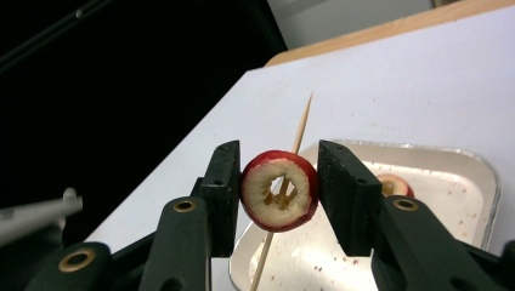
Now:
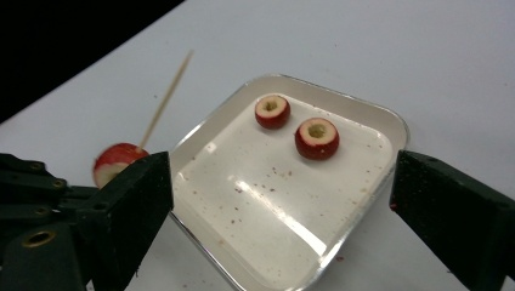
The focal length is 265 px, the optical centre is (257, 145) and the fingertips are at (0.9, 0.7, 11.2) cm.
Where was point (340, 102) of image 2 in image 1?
[400, 153]
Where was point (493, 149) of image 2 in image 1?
out of view
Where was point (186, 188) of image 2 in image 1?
[262, 274]
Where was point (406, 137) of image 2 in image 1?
[493, 176]
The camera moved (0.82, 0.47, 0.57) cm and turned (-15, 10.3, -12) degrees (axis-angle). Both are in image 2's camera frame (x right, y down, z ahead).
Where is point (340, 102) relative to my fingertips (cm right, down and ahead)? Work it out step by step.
In image 1: (400, 153)
Lens distortion: small
Without the rotation = (400, 153) rotated by (15, -10.3, 12) degrees = (347, 108)
Parallax in x = 347 - 340 = 7 px, too small to triangulate
Depth ≈ 20.7 cm
Right of the camera = (x - centre x) * depth / focal length = (340 - 257) * 20.7 / 265 = 6.5 cm
Down from the camera = (y - centre y) * depth / focal length = (102 - 145) * 20.7 / 265 = -3.4 cm
Offset = (right, down, depth) - fingertips = (6.5, -3.4, 20.7) - (0.9, 0.7, 11.2) = (5.6, -4.1, 9.5) cm
Would closing now pinch that exact spot? no
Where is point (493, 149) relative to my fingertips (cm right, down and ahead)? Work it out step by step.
In image 1: out of view, so can't triangulate
Depth ≈ 16.3 cm
Right of the camera ≈ 14.7 cm
Down from the camera ≈ 0.3 cm
Offset = (right, down, depth) - fingertips = (14.7, 0.3, 16.3) - (0.9, 0.7, 11.2) = (13.8, -0.4, 5.1) cm
Would closing now pinch that exact spot? no
